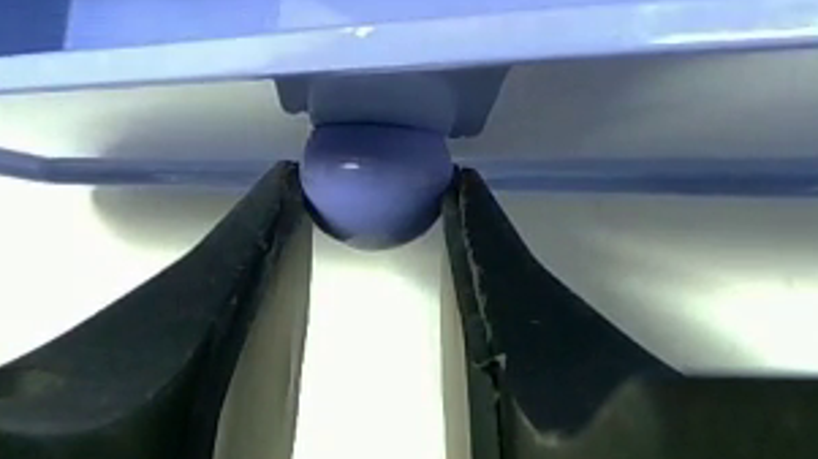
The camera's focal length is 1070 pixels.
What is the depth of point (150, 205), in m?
0.221
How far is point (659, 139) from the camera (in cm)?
12.9
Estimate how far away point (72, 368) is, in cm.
7.9
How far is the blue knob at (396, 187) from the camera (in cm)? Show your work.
Real size ~ 1.7 cm
Edge pixels: (303, 187), (447, 187)
Size in the image = 447 - 303 = 144 px
Depth = focal length * real size / size in the image = 1070 * 1.7 / 144 = 12.6 cm
